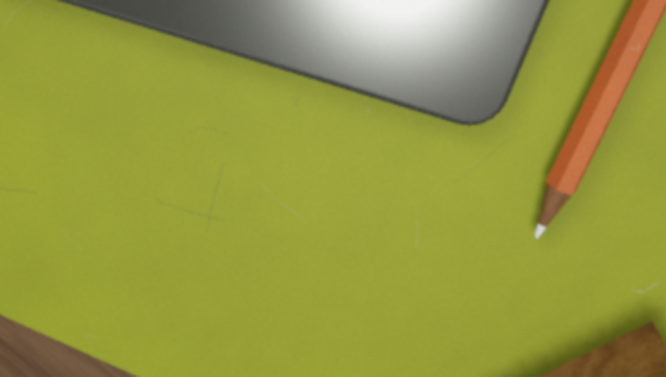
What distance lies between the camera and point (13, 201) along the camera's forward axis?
336 mm

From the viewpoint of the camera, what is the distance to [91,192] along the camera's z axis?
33.6cm

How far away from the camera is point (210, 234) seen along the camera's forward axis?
0.343 meters

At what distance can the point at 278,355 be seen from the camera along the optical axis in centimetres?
35.9

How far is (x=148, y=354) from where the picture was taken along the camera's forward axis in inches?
14.04

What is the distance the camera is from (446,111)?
323 millimetres

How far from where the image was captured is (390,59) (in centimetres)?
31.7

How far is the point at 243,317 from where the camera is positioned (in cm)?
35.3

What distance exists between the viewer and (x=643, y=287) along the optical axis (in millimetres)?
355
